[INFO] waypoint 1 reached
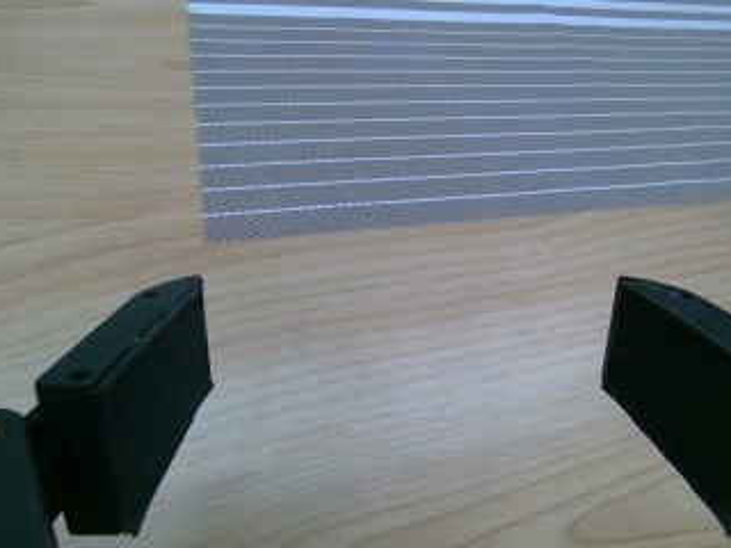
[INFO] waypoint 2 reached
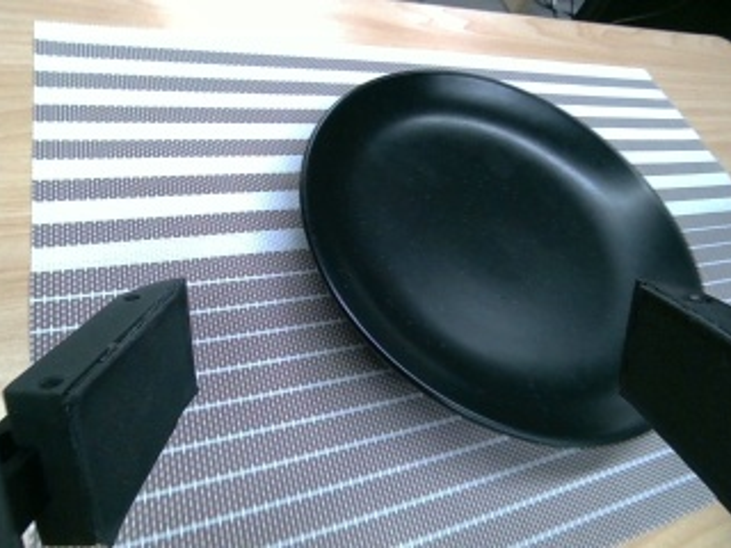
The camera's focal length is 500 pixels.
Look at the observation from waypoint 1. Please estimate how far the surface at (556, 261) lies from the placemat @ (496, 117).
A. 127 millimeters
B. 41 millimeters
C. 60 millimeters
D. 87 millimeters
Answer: D
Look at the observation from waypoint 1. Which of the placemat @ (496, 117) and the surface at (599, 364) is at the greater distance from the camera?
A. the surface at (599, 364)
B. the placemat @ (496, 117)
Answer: B
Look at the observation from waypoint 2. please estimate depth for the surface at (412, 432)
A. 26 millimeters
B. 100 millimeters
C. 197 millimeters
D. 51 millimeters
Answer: C
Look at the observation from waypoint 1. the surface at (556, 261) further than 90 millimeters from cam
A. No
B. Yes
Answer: B
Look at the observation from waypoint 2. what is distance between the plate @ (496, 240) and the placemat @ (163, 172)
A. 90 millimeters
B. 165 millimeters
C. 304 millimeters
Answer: B
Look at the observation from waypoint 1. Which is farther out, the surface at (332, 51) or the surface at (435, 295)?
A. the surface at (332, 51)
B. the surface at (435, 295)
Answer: A
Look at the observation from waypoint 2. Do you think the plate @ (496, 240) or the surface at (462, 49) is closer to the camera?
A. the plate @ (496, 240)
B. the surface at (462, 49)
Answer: A
